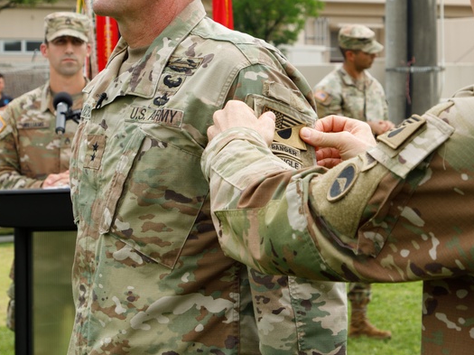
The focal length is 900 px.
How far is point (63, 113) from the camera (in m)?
4.531
